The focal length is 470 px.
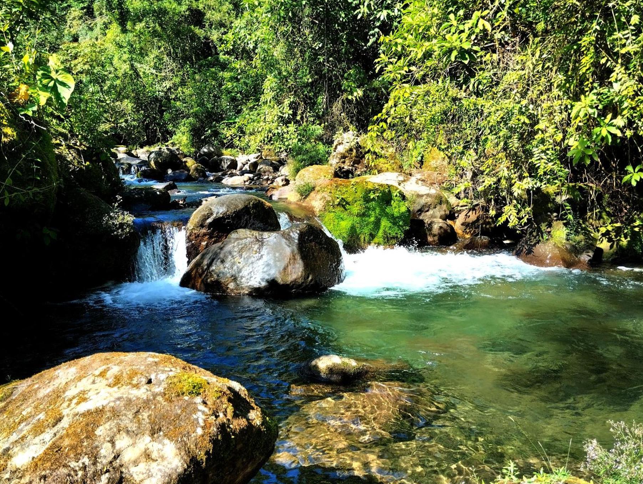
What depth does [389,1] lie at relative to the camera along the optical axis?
15575 millimetres

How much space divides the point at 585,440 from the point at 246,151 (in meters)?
22.9

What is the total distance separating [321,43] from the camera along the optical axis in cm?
1781

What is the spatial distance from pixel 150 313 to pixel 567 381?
20.9 ft

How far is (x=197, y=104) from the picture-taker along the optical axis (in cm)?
2782

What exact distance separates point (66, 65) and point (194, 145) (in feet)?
51.2

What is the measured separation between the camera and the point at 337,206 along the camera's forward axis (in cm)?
1268

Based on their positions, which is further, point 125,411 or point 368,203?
point 368,203

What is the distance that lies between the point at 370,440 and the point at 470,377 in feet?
6.32

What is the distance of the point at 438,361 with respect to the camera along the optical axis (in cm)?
589

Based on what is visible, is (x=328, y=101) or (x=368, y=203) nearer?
(x=368, y=203)

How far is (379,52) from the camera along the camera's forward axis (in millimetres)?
12400

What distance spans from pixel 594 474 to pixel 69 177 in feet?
31.5

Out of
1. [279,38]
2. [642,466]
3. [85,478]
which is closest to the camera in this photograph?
[85,478]

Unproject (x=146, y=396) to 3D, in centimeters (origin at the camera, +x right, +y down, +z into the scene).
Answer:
(-92, 82, 248)

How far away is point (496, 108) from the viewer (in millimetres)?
9838

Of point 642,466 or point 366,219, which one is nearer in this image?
point 642,466

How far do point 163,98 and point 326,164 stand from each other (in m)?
18.5

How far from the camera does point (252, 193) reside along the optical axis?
17.2m

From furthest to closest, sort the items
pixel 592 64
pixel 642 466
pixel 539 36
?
pixel 539 36 → pixel 592 64 → pixel 642 466

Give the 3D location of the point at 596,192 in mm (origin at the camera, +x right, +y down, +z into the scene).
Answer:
(6605, -1176, 11004)

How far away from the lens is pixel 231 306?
831cm

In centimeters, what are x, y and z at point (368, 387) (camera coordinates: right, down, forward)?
(52, 158, 505)
